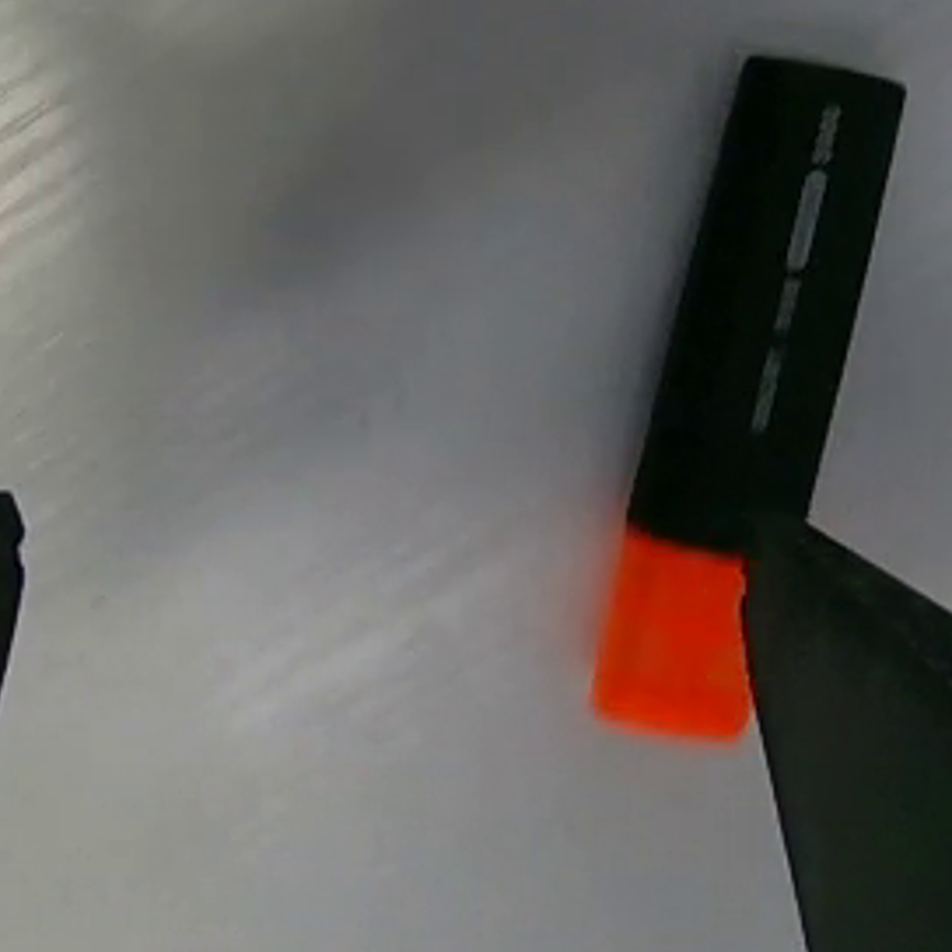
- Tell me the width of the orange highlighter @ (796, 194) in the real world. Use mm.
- The width across the orange highlighter @ (796, 194) works out to 25 millimeters.
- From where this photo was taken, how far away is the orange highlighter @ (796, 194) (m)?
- The estimated depth of the orange highlighter @ (796, 194) from the camera is 0.193 meters.
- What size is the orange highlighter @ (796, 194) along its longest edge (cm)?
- Physically, the orange highlighter @ (796, 194) is about 10.3 centimeters in length.
